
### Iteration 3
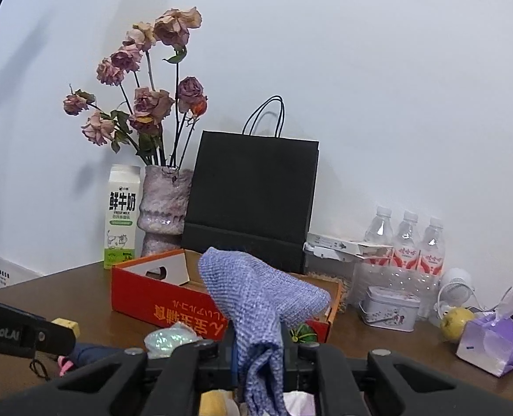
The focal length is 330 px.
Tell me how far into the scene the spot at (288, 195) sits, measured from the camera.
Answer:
about 625 millimeters
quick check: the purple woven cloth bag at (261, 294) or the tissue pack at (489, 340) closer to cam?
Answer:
the purple woven cloth bag
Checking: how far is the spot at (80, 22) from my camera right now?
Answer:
about 913 millimeters
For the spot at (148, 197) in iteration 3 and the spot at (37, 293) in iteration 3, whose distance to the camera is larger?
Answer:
the spot at (148, 197) in iteration 3

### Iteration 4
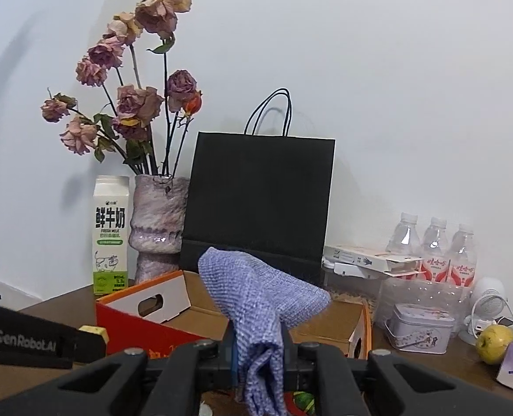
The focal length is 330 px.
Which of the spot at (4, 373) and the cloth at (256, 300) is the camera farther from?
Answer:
the spot at (4, 373)
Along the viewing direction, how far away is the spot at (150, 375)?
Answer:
about 79 millimeters
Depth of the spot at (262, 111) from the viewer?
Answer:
about 666 millimeters
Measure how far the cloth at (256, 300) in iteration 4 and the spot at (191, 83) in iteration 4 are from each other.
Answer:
about 473 millimeters
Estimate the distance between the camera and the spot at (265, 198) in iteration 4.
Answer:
about 549 millimeters
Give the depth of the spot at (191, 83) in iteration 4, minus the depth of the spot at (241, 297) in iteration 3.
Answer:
384 millimeters
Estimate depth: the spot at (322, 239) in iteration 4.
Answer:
about 517 millimeters
